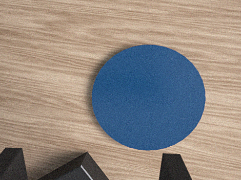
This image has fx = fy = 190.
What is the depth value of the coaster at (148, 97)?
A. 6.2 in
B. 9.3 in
A
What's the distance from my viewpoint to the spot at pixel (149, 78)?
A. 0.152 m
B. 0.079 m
A
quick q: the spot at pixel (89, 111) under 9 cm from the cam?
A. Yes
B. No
B
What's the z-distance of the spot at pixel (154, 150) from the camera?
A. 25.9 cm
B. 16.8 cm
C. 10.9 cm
B
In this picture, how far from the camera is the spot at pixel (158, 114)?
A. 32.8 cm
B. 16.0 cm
B
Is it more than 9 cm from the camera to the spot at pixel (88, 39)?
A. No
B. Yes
B
